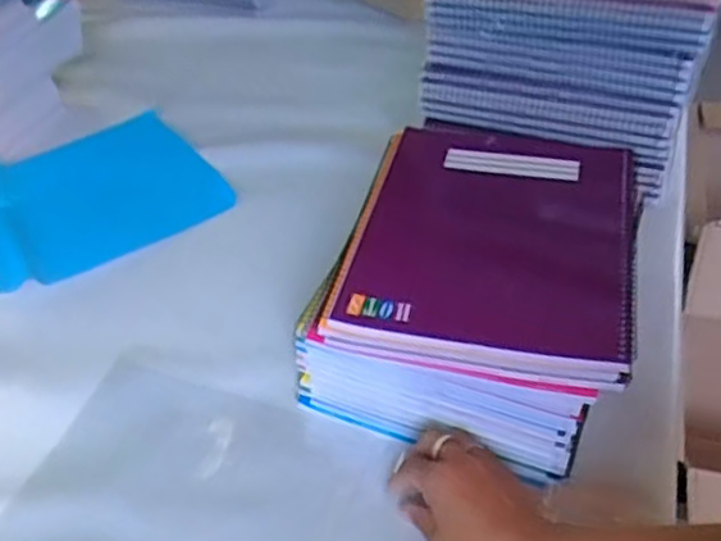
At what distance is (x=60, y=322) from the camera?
2.229ft

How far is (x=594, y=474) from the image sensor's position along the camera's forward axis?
981 millimetres

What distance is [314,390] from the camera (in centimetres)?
60.6

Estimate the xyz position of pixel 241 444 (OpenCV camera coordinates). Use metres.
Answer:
(-0.092, 0.134, 0.598)

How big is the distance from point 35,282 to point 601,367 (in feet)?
1.652

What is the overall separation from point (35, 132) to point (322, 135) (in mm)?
351

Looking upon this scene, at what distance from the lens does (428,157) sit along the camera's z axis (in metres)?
0.776

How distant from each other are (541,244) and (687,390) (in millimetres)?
554

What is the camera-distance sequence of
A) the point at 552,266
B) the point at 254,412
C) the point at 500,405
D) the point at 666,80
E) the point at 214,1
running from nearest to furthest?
the point at 500,405 < the point at 254,412 < the point at 666,80 < the point at 552,266 < the point at 214,1

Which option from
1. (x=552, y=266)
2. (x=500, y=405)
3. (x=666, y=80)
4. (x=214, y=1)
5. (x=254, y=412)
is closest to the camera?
(x=500, y=405)

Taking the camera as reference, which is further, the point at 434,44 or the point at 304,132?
the point at 304,132

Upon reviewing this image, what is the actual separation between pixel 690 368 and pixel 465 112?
0.647 m

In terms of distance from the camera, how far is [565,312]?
35.15 inches

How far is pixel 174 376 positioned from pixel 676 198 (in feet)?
1.729

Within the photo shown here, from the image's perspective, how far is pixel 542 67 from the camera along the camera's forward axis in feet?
2.402

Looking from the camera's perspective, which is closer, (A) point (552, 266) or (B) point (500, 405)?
(B) point (500, 405)

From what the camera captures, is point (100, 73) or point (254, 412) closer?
point (254, 412)

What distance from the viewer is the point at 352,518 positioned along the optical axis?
0.558 meters

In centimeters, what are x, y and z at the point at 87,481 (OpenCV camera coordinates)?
(-19.6, 15.1, 55.8)

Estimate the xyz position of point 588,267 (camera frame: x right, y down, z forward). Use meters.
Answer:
(0.244, -0.003, 0.832)

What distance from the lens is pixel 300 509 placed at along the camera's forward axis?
55.5cm

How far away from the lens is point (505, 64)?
746mm

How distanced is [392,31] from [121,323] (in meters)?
0.650
